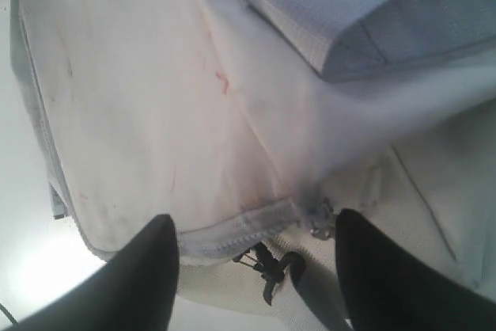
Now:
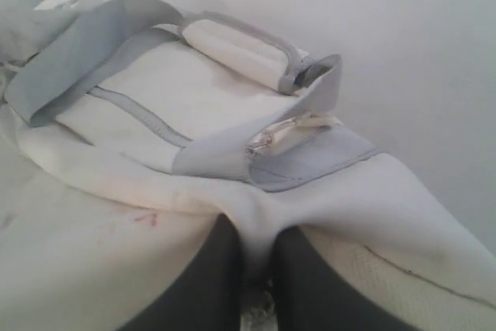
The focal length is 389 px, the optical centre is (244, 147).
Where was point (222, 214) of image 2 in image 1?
moved
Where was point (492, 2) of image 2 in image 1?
out of view
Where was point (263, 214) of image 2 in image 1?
moved
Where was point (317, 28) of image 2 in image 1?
out of view
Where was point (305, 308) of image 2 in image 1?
on the gripper
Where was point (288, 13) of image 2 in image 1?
out of view
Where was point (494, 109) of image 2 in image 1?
out of view
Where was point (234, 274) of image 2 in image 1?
on the gripper
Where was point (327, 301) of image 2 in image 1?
on the gripper
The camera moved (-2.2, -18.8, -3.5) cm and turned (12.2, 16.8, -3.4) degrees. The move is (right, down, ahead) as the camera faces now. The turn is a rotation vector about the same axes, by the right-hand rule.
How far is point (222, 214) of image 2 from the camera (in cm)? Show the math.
Same point in image 1: it moved, so can't triangulate
Depth ≈ 11.5 cm
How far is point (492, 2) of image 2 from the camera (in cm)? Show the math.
Same point in image 1: out of view, so can't triangulate
Depth ≈ 28.5 cm
